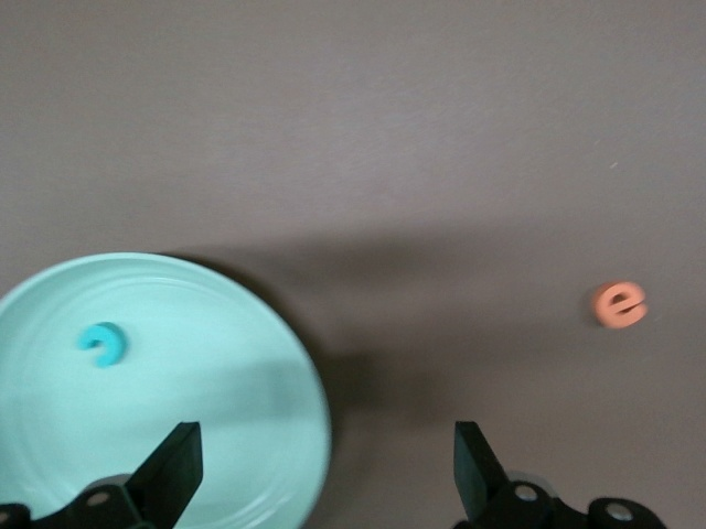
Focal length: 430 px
After going 3.3 centimetres forward, am I still short of the green plate @ (212, 358)? yes
left or right to line up w/ the green plate @ (212, 358)? left
